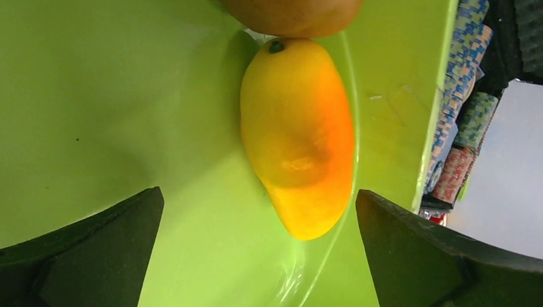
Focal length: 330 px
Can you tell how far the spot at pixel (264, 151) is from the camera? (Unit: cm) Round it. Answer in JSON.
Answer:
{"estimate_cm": 16}
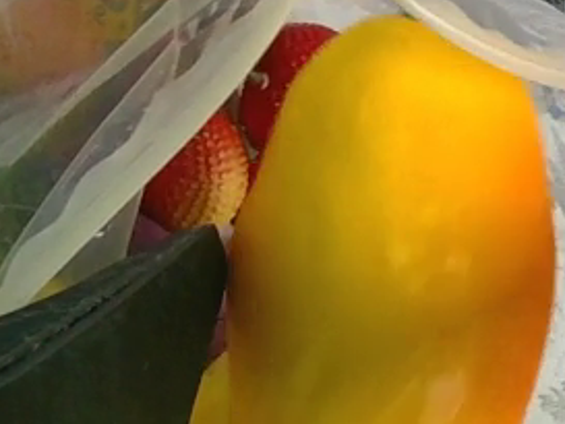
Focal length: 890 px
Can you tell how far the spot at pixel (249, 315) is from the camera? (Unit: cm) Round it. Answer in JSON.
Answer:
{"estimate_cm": 15}
